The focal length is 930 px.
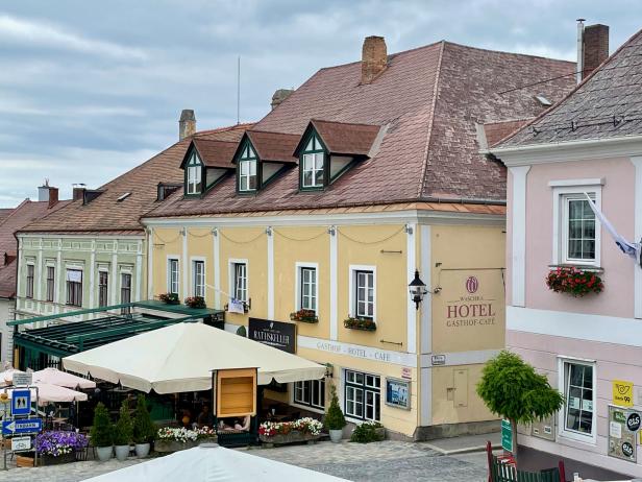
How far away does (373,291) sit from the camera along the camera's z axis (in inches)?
847

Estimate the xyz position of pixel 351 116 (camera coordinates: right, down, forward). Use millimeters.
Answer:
(898, -3638, 27156)

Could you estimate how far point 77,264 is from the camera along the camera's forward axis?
37.3 meters

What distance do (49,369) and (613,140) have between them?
15.6 meters

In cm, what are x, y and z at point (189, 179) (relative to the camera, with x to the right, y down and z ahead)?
(-431, -199, 3039)

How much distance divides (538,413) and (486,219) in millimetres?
6908

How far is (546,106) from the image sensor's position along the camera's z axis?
2538cm

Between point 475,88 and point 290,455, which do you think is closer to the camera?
point 290,455

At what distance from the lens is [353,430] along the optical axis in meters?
21.5

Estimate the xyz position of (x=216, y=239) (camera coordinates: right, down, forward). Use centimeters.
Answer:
(-311, -5, 2759)

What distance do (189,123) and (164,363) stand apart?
24051mm

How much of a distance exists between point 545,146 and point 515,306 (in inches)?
115

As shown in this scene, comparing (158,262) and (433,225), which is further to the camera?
(158,262)

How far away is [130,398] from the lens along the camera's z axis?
2528 centimetres

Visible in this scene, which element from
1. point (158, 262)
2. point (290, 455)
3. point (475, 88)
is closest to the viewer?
point (290, 455)

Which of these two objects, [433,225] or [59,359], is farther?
[59,359]

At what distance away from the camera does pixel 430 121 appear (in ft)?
74.5

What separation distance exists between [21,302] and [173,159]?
448 inches

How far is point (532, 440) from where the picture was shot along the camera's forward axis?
16234mm

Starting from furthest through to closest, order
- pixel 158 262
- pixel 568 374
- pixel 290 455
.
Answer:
pixel 158 262
pixel 290 455
pixel 568 374

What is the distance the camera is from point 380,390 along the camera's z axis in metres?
21.3

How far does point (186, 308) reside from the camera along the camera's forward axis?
28.7 metres

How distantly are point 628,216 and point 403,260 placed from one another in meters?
6.76
